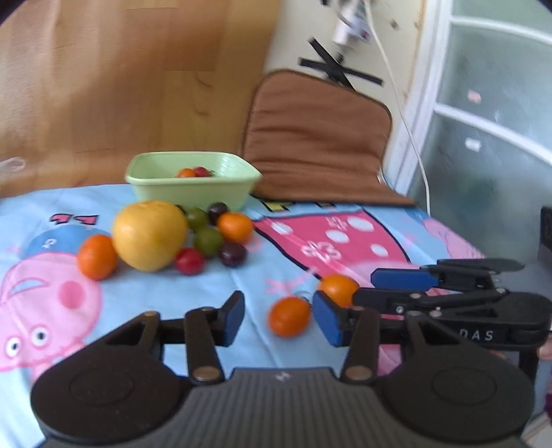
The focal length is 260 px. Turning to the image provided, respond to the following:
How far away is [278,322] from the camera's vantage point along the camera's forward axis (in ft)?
0.557

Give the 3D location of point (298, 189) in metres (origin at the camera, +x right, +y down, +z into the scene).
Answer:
(0.025, -0.078, 0.418)

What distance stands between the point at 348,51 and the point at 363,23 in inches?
3.60

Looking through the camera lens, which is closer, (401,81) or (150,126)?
(150,126)

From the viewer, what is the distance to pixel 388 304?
0.155m

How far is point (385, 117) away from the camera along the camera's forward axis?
0.560 meters

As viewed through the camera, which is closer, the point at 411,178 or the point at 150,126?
the point at 150,126

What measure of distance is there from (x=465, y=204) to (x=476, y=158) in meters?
0.113

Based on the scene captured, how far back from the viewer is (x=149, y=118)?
373 mm

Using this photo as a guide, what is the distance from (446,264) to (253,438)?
7.94 inches

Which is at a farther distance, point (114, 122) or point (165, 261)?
point (114, 122)

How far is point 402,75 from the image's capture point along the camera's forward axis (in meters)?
0.524

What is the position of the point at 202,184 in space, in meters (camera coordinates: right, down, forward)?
(-0.090, -0.059, 0.276)

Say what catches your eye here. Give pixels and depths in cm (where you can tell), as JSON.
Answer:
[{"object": "brown cushion", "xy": [314, 137], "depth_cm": 50.8}, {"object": "cartoon-print cloth", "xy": [345, 241], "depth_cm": 31.5}, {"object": "orange cherry tomato", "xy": [185, 173]}, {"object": "big yellow fruit", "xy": [149, 234], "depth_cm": 18.0}]

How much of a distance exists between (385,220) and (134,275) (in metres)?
0.363

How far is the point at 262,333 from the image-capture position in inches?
6.99

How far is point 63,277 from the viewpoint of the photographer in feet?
0.549

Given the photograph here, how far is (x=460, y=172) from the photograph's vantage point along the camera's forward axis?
486 mm
